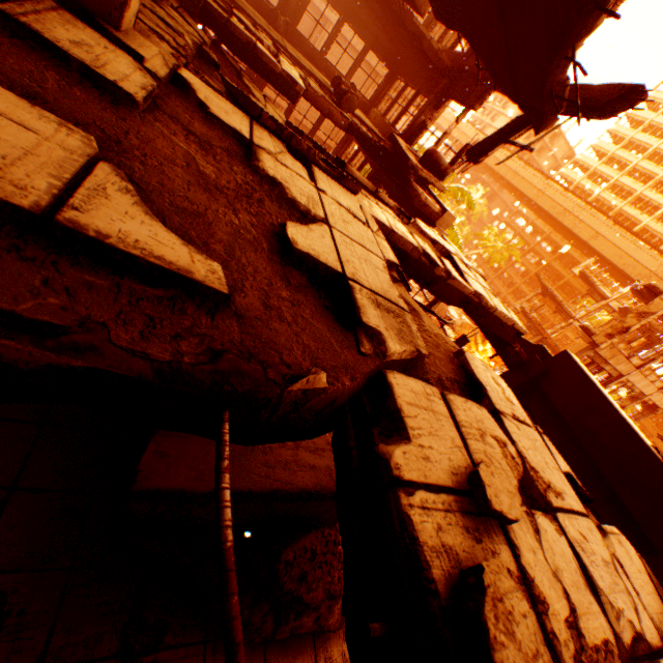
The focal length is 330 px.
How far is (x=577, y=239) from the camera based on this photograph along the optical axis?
4550 centimetres

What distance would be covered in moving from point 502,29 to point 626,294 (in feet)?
116

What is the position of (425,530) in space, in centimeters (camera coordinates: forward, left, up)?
(103, -29, -62)

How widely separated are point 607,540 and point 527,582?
1219 millimetres

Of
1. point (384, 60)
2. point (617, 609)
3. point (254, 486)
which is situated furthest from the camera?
point (384, 60)

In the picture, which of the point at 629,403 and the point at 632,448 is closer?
the point at 632,448

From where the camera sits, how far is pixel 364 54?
14109 mm

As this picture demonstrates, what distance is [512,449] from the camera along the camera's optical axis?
182 cm

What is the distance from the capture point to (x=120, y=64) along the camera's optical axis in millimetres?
1683

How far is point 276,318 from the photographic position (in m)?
1.30

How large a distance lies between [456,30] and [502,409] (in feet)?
21.9

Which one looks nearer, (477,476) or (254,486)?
(477,476)

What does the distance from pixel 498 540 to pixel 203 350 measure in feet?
4.05

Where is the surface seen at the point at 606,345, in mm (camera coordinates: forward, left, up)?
(16141, -13392, -681)

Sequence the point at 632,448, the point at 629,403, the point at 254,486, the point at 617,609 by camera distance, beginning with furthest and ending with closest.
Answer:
the point at 629,403, the point at 632,448, the point at 254,486, the point at 617,609

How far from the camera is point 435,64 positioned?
35.4ft

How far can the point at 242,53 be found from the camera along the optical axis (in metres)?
6.04

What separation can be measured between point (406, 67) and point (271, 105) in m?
10.9

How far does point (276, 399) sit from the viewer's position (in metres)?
1.05

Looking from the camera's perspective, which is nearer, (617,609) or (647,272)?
(617,609)

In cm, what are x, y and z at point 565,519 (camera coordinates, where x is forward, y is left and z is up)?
(167, -117, -94)

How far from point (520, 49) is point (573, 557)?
224 inches

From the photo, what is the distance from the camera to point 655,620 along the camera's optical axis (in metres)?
1.66
